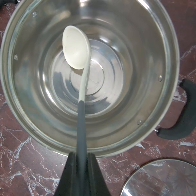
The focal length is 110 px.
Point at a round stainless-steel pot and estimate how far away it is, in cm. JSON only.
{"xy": [31, 102], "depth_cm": 19.7}
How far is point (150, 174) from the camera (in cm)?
27.3
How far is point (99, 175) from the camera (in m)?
0.070
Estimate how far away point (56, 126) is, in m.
0.202
